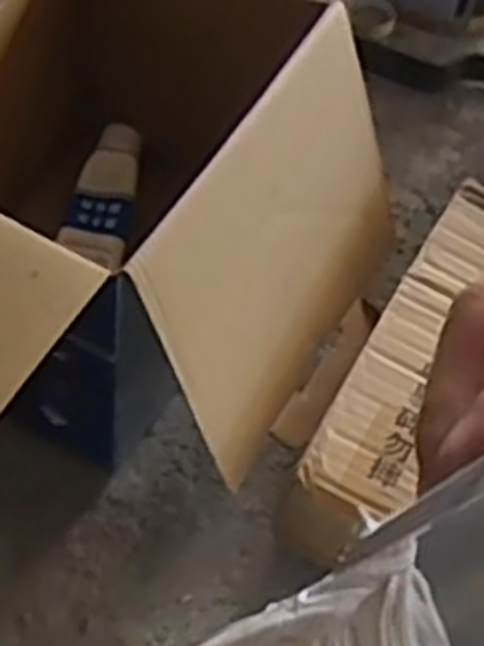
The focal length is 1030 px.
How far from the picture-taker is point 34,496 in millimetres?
657

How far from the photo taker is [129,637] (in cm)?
62.5

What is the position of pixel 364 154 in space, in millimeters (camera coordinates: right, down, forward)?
(79, -106, 699)

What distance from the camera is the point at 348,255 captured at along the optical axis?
694 millimetres

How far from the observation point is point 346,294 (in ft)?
2.297

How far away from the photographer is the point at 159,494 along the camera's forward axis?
671 millimetres

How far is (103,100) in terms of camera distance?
810 millimetres

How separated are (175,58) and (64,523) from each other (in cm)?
33.3

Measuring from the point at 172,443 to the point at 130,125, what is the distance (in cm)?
25.8

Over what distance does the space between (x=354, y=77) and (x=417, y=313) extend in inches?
5.85

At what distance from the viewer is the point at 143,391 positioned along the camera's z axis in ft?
2.289

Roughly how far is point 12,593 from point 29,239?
236 millimetres

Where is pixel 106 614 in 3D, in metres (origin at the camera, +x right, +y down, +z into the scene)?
(-0.086, 0.184, 0.633)

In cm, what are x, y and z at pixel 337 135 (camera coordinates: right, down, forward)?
(5.8, -11.3, 66.9)

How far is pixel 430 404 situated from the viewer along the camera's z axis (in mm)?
238

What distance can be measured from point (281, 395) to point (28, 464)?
0.170 m

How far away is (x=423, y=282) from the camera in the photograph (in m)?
0.671

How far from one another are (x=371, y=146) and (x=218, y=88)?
0.407 ft
